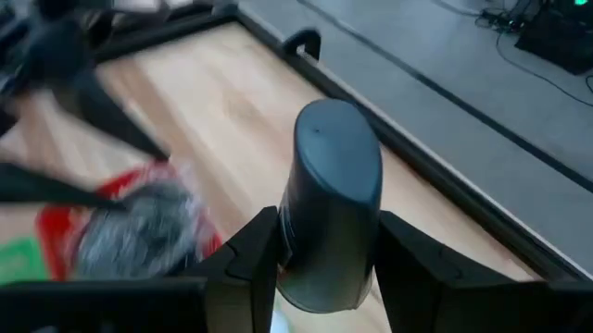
What's farther from the viewpoint: the dark oblong mini bottle near <334, 185> or point <66, 151>?
Answer:
point <66, 151>
Could you estimate how far point <395, 115> is from the camera (meters)? Leave out the unit.
Answer:
1.749
Quick one: depth of point <62, 244> (meters)? Leave out the unit.
Answer:
0.242
Looking at this photo, is point <231, 258> or point <514, 33> farther from where the picture was taken?
Answer:
point <514, 33>
Depth reading at point <75, 211> (meters)? Leave out the unit.
Answer:
0.260
Point <42, 256> — depth (meters)? Leave out the unit.
Answer:
0.228
